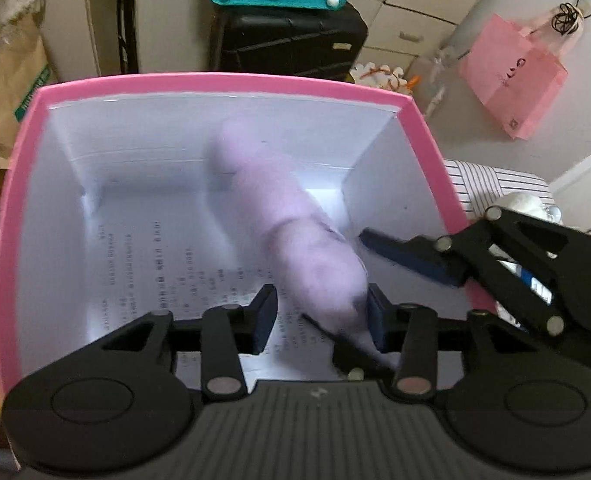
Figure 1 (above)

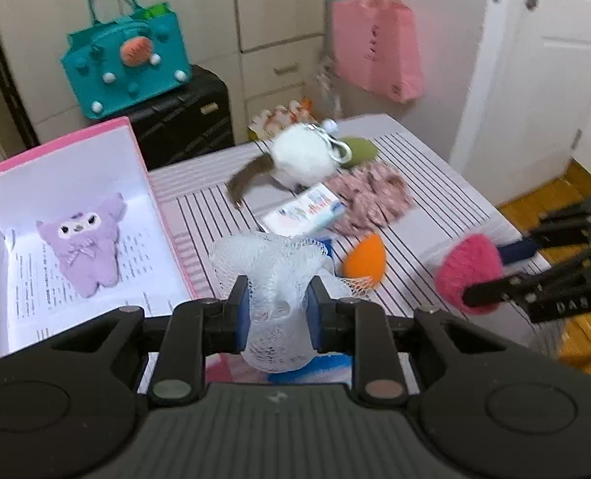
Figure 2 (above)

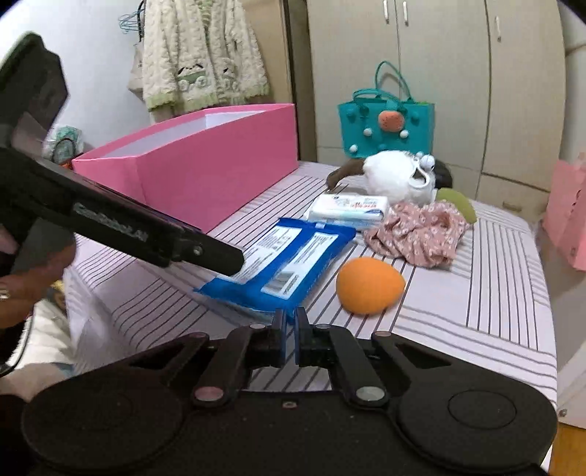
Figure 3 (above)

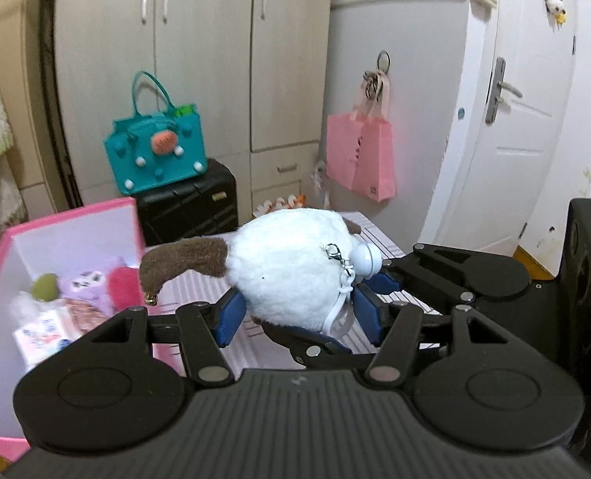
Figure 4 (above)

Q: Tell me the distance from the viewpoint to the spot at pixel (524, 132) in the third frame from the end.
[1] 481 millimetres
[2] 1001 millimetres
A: 2
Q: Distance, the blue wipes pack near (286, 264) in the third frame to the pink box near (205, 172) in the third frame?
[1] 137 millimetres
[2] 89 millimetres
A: 1
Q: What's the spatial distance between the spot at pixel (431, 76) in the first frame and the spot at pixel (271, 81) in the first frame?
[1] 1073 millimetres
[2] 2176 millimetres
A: 1
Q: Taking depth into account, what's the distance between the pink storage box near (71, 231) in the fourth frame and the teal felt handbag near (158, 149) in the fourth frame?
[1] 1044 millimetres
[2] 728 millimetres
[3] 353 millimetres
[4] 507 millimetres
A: 4
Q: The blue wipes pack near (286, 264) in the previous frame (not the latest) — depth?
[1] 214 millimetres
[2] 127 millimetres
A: 1
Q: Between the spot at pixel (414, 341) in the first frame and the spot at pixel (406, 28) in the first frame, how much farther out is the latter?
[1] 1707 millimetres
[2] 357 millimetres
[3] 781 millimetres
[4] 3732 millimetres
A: 3
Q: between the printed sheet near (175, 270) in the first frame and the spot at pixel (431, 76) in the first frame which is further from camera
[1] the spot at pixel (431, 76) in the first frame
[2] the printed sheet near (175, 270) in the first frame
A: 1
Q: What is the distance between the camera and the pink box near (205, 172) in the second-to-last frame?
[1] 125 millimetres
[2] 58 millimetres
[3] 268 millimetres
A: 3
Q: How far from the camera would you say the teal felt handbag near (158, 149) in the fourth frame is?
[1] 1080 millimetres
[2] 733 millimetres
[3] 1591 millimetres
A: 2
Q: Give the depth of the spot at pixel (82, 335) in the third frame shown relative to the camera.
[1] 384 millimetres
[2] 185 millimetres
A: 2
